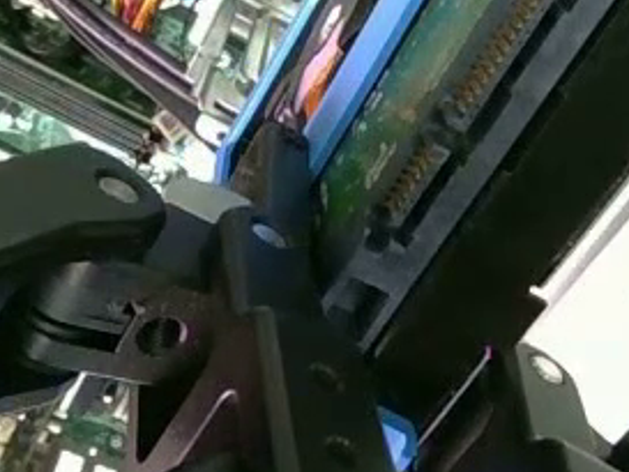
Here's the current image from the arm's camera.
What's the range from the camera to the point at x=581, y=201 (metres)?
0.115 m
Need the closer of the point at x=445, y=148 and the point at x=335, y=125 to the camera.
the point at x=445, y=148
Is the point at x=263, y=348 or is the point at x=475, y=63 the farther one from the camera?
the point at x=475, y=63
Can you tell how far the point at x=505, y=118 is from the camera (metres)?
0.111 m
